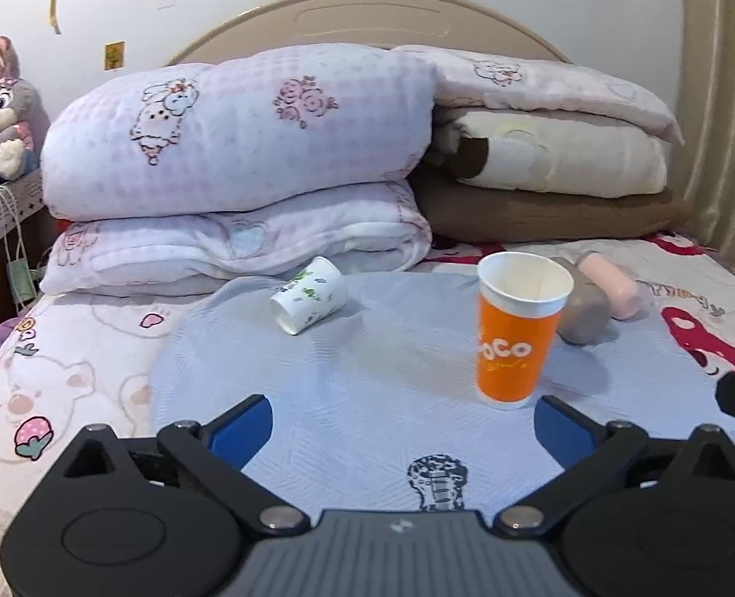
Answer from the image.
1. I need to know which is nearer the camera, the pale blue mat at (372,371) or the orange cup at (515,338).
The orange cup
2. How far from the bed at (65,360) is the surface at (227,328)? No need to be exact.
25cm
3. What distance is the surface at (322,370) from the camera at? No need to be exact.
42cm
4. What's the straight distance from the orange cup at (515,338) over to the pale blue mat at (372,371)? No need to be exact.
16cm
